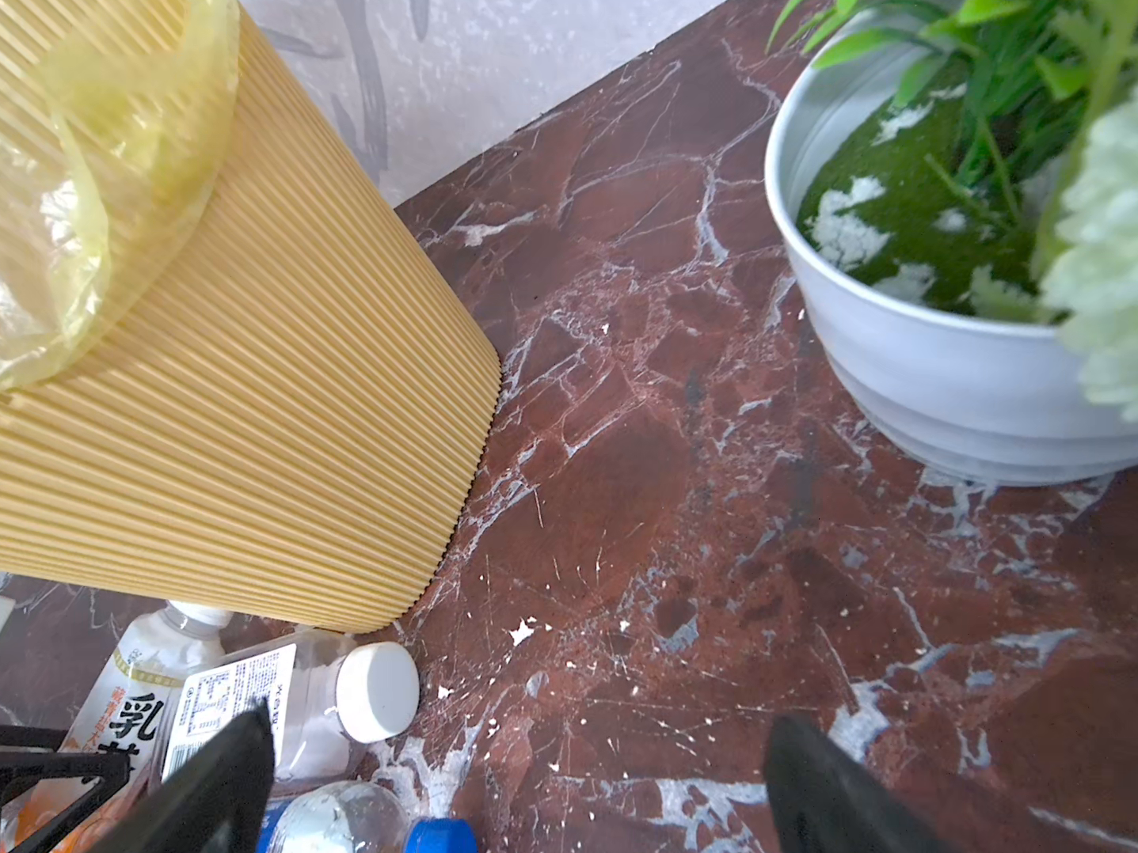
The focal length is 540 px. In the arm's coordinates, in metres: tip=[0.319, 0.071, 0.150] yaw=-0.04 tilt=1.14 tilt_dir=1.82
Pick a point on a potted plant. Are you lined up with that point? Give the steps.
Potted plant: pixel (1030, 156)
Spot straight below the gripper: (708, 773)
Offset right in the image: about 0.129 m
Offset up in the image: about 0.117 m
Image right, in the arm's axes = (cos(yaw), sin(yaw)) = (cos(-0.04), sin(-0.04)) = (0.999, -0.040)
Image up, in the arm's axes = (-sin(yaw), cos(yaw)) = (0.040, 0.999)
Move = offset right * image right + offset up * image up = 0.129 * (0.999, -0.040) + 0.117 * (0.040, 0.999) = (0.134, 0.112) m
New position = tip + move = (0.319, 0.071) + (0.134, 0.112) = (0.453, 0.183) m
Distance to move = sqrt(0.134^2 + 0.112^2) = 0.175 m
Lined up (within 0.02 m)? 0.175 >= 0.02, so no
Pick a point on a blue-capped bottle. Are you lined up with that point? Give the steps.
Blue-capped bottle: pixel (344, 848)
Spot straight below the gripper: (708, 773)
Offset right in the image: about -0.134 m
Offset up in the image: about -0.021 m
Image right, in the arm's axes = (cos(yaw), sin(yaw)) = (cos(-0.04), sin(-0.04)) = (0.999, -0.040)
Image up, in the arm's axes = (-sin(yaw), cos(yaw)) = (0.040, 0.999)
Move = offset right * image right + offset up * image up = -0.134 * (0.999, -0.040) + (-0.021) * (0.040, 0.999) = (-0.135, -0.016) m
New position = tip + move = (0.319, 0.071) + (-0.135, -0.016) = (0.184, 0.055) m
Distance to move = sqrt((-0.135)^2 + (-0.016)^2) = 0.136 m
Lined up (within 0.02 m)? 0.136 >= 0.02, so no
